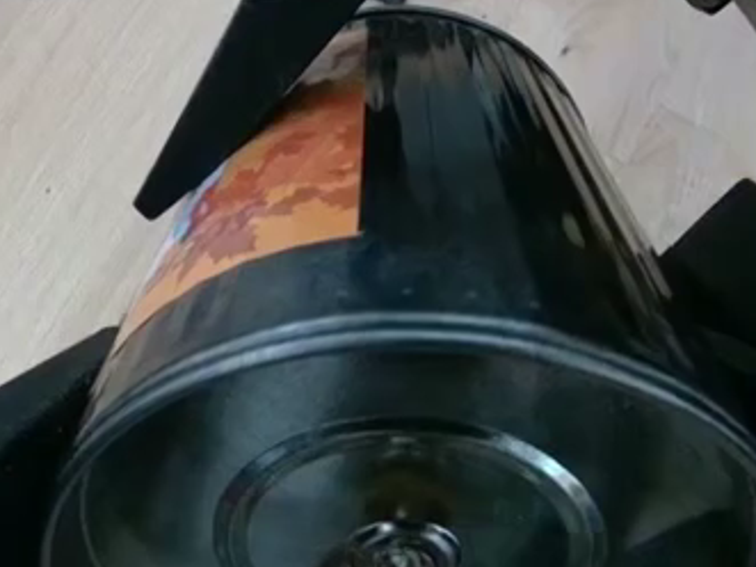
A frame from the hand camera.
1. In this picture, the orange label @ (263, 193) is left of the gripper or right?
Left.
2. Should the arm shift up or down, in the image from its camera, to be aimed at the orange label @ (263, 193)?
Up.
